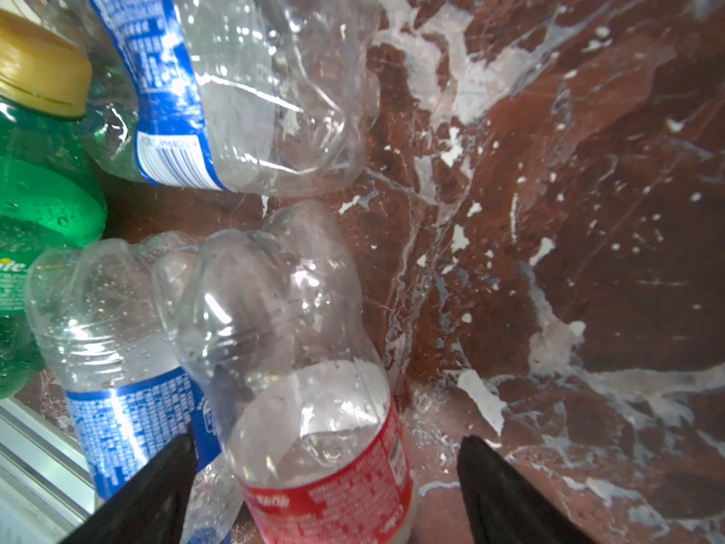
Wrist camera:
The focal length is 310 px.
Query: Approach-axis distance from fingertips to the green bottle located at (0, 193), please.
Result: 4.7 cm
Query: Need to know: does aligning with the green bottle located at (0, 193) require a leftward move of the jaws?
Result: Yes
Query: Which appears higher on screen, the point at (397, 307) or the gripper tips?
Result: The point at (397, 307)
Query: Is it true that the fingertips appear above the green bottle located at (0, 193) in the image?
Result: No
